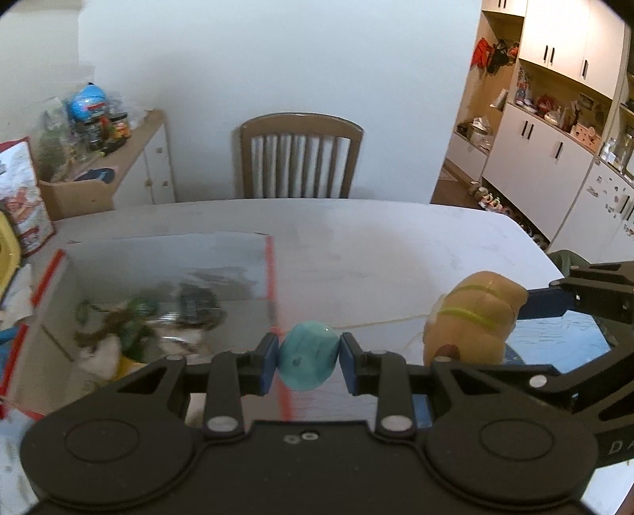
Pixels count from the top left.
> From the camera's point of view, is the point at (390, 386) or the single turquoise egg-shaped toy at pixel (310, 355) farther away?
single turquoise egg-shaped toy at pixel (310, 355)
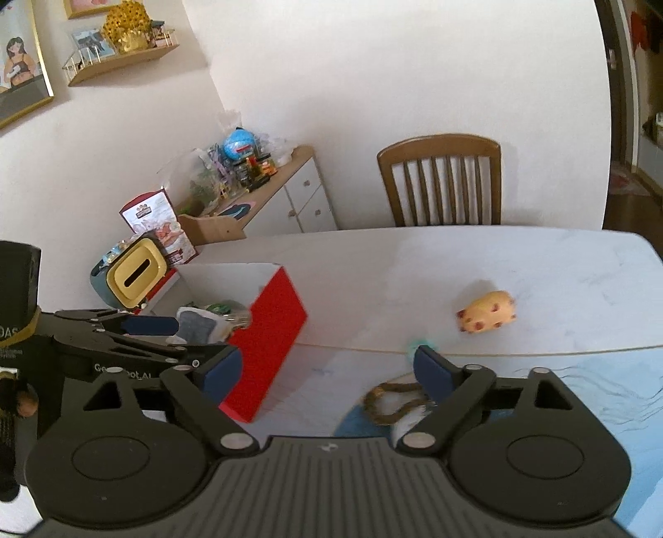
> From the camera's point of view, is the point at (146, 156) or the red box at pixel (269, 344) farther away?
point at (146, 156)
